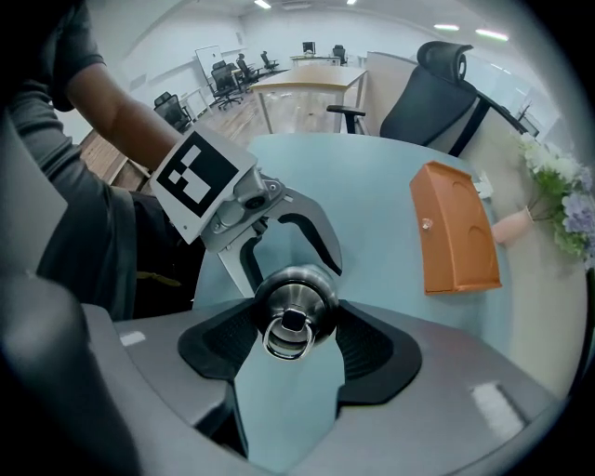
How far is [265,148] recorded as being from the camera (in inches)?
14.34

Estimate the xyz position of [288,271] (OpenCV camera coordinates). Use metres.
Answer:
(-0.007, 0.024, 0.081)

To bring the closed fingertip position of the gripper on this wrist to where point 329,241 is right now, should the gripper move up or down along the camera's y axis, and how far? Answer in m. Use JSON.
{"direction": "up", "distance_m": 0.043}

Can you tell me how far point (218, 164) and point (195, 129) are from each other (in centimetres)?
3.7

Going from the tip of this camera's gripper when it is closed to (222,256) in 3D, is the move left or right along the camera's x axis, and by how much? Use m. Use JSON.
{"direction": "left", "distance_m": 0.076}

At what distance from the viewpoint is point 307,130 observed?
1.584 m

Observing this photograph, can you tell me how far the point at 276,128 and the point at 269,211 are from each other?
2097 mm

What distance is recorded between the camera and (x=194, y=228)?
0.325 ft

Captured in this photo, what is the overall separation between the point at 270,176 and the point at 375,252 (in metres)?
0.283

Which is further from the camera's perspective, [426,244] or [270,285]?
[426,244]

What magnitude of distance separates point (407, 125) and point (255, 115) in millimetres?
2421

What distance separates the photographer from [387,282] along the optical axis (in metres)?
0.210

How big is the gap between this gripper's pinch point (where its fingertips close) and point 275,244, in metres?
0.153

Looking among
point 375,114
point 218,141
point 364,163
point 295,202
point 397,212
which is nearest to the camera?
point 218,141

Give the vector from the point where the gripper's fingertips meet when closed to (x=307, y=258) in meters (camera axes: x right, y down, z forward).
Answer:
(0.019, -0.007, 0.131)

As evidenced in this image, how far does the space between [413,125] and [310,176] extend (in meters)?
0.543

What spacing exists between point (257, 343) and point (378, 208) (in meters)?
0.336

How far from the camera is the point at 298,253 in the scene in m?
0.242

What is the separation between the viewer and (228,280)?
0.227m

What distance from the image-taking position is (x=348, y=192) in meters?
0.285

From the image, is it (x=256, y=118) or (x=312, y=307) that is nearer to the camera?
(x=312, y=307)

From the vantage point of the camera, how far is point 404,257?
8.75 inches

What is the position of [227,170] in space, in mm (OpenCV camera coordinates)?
(-58, -49, 98)

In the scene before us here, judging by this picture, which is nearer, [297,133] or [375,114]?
[297,133]

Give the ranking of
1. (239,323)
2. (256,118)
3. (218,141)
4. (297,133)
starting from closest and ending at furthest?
(239,323), (218,141), (297,133), (256,118)

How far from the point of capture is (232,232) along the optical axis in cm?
13.3

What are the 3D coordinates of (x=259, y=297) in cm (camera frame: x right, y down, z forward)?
(-2.5, 4.1, 8.0)
